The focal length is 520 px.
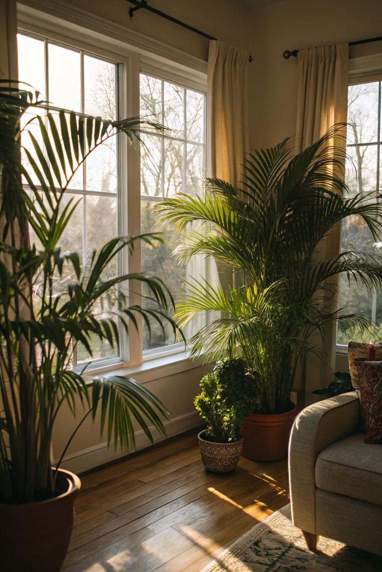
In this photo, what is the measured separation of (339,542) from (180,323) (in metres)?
1.85

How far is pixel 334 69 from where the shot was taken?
353 centimetres

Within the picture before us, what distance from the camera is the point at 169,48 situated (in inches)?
128

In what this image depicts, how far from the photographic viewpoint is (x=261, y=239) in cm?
310

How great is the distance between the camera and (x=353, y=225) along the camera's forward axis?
366 centimetres

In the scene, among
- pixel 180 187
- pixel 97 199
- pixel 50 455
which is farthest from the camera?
pixel 180 187

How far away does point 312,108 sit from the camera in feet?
11.8

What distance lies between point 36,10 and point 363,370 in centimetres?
233

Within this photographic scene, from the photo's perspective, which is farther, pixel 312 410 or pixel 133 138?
pixel 133 138

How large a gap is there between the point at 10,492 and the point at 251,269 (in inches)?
73.7

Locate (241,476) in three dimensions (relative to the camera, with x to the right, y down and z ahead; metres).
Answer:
(0.29, 1.09, 2.94)

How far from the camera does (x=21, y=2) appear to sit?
2.43 meters

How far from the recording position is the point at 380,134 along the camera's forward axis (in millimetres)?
3539

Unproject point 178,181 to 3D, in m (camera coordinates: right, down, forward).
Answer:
(-0.09, -0.73, 3.60)

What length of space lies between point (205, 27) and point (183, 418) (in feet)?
8.87

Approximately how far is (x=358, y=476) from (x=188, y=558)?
0.78 meters

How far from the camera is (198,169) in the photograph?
376cm

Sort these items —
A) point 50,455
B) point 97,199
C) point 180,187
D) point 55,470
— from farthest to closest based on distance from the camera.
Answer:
point 180,187
point 97,199
point 50,455
point 55,470

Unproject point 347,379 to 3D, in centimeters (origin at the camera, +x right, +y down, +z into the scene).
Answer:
(96, 57, 316)

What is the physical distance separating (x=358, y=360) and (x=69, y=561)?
1.57 m

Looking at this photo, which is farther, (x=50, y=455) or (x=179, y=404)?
(x=179, y=404)

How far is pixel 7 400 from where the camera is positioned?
1812 millimetres
